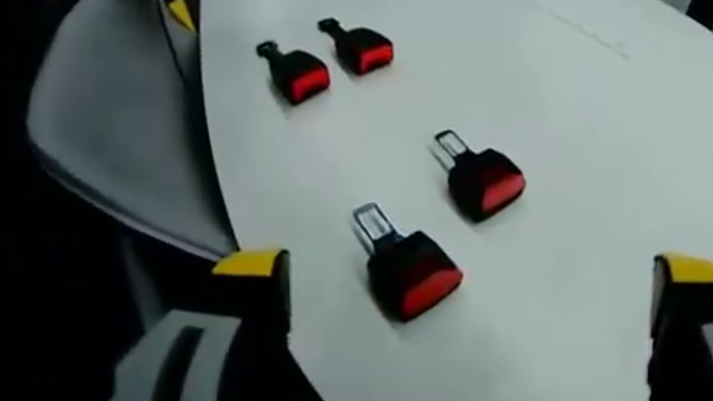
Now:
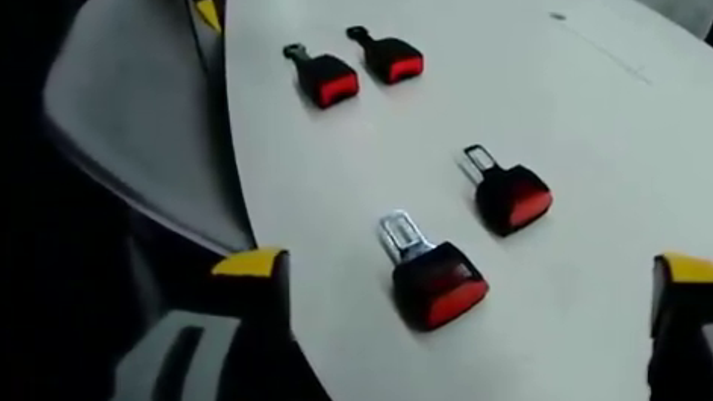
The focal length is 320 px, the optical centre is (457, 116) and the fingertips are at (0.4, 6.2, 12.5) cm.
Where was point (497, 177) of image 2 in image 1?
[468, 162]
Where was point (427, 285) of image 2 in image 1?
[401, 275]
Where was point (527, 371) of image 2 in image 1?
[512, 360]
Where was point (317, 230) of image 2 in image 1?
[296, 226]
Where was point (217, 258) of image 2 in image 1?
[205, 261]
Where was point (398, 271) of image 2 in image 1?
[373, 262]
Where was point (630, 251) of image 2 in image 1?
[612, 233]
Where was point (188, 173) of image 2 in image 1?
[169, 180]
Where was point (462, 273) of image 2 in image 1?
[435, 261]
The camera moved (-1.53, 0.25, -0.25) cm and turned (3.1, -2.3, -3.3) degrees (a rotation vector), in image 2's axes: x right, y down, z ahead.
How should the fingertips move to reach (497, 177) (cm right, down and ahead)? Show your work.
Match in image 1: (468, 162)
Lens distortion: small
With the camera's turn undone = (468, 162) rotated by (-3.1, 2.3, 3.3) degrees = (478, 181)
Shift in x = 478 − 497 = -19 px
Pixels from centre = 478 − 457 = 21 px
Depth = (focal length × move right − pixels from centre × move ahead) / shift = (320 × (-1.53) − 21 × (-0.25)) / (-19) = (-489.6 − (-5.25)) / (-19) = -484.35 / (-19) = 25.5 cm
Right of the camera = (x − centre x) × depth / focal length = (497 − 457) × 25.5 / 320 = 3.2 cm
Down from the camera = (y − centre y) × depth / focal length = (177 − 116) × 25.5 / 320 = 4.9 cm
From the fingertips = (right, down, depth) − fingertips = (3.2, 4.9, 25.5) − (0.4, 6.2, 12.5) = (2.8, -1.3, 13.0) cm
Is that point where the fingertips would close? no
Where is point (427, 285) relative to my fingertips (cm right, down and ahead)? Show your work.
Match in image 1: (401, 275)
Lens distortion: too large to triangulate
Depth ≈ 17.4 cm
Right of the camera ≈ -1.8 cm
Down from the camera ≈ 10.2 cm
From the fingertips = (right, down, depth) − fingertips = (-1.8, 10.2, 17.4) − (0.4, 6.2, 12.5) = (-2.2, 4.0, 4.9) cm
Is that point where the fingertips would close? no
